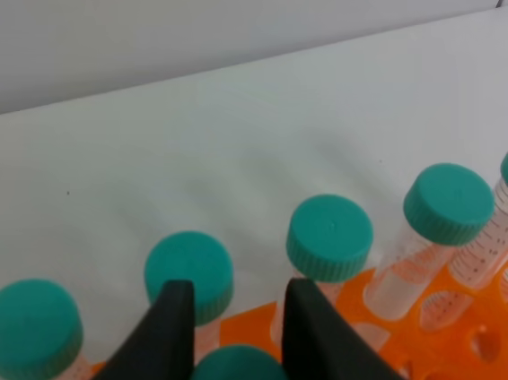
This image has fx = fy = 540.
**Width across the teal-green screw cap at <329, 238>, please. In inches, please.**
~0.7 inches.

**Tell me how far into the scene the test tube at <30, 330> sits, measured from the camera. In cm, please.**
~10.9 centimeters.

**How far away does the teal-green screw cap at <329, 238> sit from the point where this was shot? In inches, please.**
~5.0 inches.

